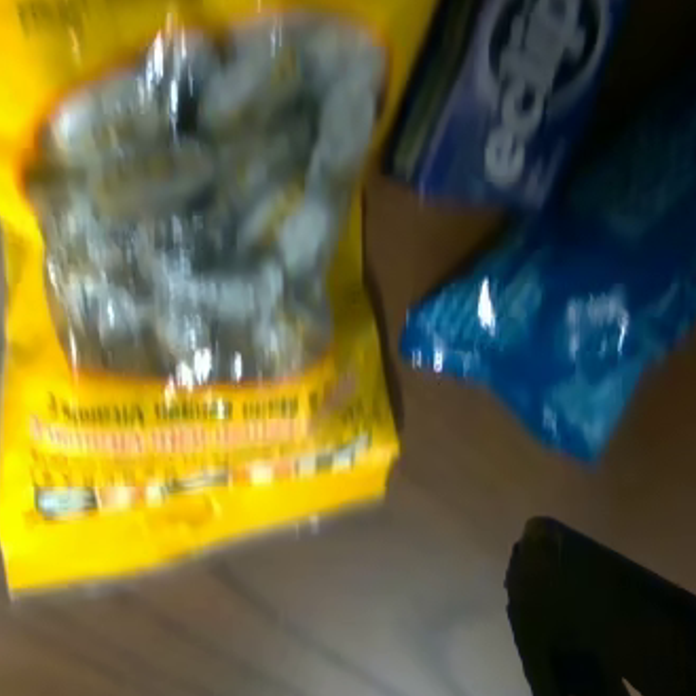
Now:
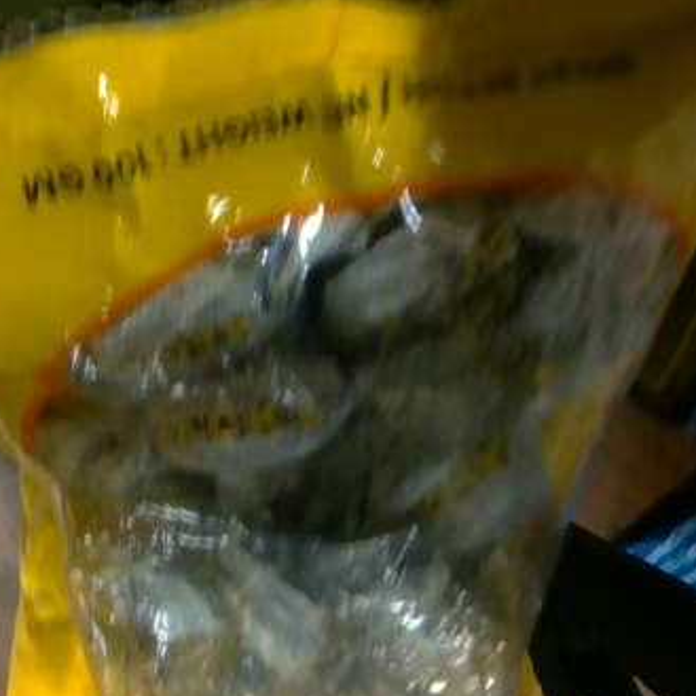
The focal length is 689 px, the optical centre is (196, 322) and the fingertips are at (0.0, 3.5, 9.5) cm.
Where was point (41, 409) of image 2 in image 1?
[26, 170]
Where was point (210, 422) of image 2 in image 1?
[129, 174]
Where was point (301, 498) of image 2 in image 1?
[189, 232]
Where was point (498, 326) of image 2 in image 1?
[295, 114]
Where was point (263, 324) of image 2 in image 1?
[156, 104]
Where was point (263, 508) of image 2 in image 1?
[166, 236]
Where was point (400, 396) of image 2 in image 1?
[245, 163]
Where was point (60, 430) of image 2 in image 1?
[36, 188]
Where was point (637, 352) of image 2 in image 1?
[378, 129]
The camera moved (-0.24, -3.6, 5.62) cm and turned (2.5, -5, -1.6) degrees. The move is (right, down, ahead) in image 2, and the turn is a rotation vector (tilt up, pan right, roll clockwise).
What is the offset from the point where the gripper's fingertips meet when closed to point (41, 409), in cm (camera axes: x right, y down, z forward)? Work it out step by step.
Same point in image 1: (26, 170)
Lens distortion: small
Without the rotation = (26, 170) rotated by (-2.5, 5, 1.6) degrees = (94, 200)
Shift in y = 200 - 409 = -209 px
Pixels from centre = 200 - 322 = -122 px
Depth = (focal length · move down - pixels from centre · move ahead) / shift = (689 · (-3.6) - (-122) · 5.62) / (-209) = (-2480.4 - (-685.64)) / (-209) = -1794.76 / (-209) = 8.6 cm
Right of the camera = (x - centre x) · depth / focal length = (41 - 196) · 8.6 / 689 = -1.9 cm
Down from the camera = (y - centre y) · depth / focal length = (409 - 322) · 8.6 / 689 = 1.1 cm
From the fingertips = (right, down, depth) - fingertips = (-1.9, 1.1, 8.6) - (0.0, 3.5, 9.5) = (-1.9, -2.4, -0.9) cm
Between the fingers? no
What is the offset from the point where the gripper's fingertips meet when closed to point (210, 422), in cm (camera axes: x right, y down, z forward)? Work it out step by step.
Same point in image 1: (129, 174)
Lens distortion: small
Without the rotation = (129, 174) rotated by (-2.5, 5, 1.6) degrees = (193, 205)
Shift in y = 205 - 422 = -217 px
Pixels from centre = 205 - 322 = -117 px
Depth = (focal length · move down - pixels from centre · move ahead) / shift = (689 · (-3.6) - (-117) · 5.62) / (-217) = (-2480.4 - (-657.54)) / (-217) = -1822.86 / (-217) = 8.4 cm
Right of the camera = (x - centre x) · depth / focal length = (210 - 196) · 8.4 / 689 = 0.2 cm
Down from the camera = (y - centre y) · depth / focal length = (422 - 322) · 8.4 / 689 = 1.2 cm
From the fingertips = (right, down, depth) - fingertips = (0.2, 1.2, 8.4) - (0.0, 3.5, 9.5) = (0.2, -2.3, -1.1) cm
Between the fingers? no
